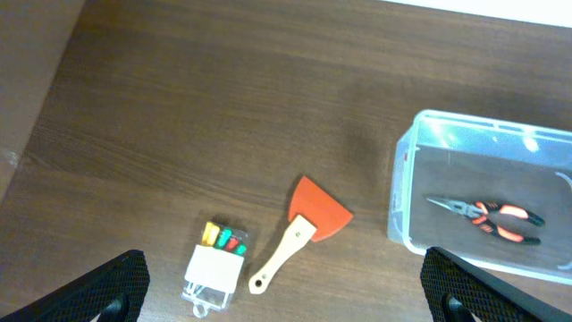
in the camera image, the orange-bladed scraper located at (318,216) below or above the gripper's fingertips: Above.
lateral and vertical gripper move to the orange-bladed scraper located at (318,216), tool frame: Right 4.8cm, then down 19.5cm.
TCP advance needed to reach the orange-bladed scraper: 28.8cm.
